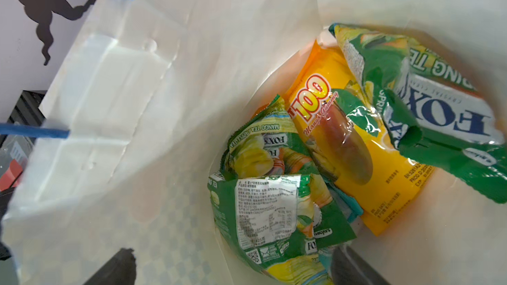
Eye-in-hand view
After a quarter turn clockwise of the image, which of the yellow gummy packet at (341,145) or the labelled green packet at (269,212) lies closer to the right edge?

the yellow gummy packet

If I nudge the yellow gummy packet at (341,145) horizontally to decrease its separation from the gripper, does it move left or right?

left

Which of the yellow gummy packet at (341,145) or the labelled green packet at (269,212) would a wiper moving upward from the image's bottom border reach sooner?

the labelled green packet

